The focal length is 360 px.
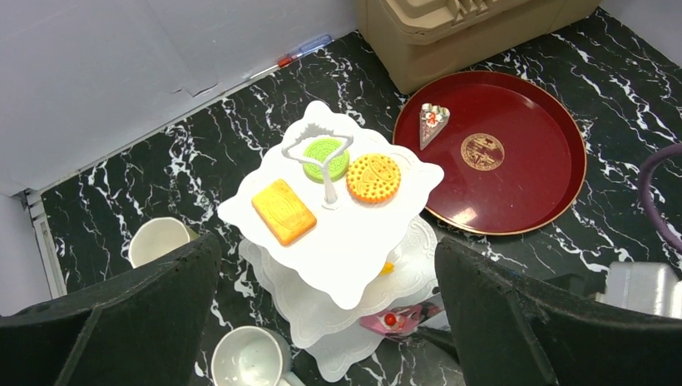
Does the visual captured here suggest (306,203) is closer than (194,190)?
Yes

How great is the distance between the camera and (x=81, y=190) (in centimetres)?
63.3

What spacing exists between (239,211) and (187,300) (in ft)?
0.668

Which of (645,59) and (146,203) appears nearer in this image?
(146,203)

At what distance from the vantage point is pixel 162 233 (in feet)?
1.602

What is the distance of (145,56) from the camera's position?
58.4 cm

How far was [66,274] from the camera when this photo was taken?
0.573 metres

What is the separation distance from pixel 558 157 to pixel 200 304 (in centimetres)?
62.9

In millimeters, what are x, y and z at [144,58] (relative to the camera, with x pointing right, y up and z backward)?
(-327, 223, -586)

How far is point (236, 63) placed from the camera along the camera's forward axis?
0.686 m

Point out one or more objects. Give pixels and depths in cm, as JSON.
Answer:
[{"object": "stand", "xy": [327, 248], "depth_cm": 30.1}]

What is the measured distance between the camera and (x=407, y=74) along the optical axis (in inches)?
23.68

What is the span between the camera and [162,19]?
554mm

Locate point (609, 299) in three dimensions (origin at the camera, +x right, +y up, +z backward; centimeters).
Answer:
(14.1, -5.6, -18.9)

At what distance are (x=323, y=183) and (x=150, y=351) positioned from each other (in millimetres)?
245

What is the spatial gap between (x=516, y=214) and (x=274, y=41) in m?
0.532

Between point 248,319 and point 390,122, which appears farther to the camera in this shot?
point 390,122

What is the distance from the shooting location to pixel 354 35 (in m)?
0.731
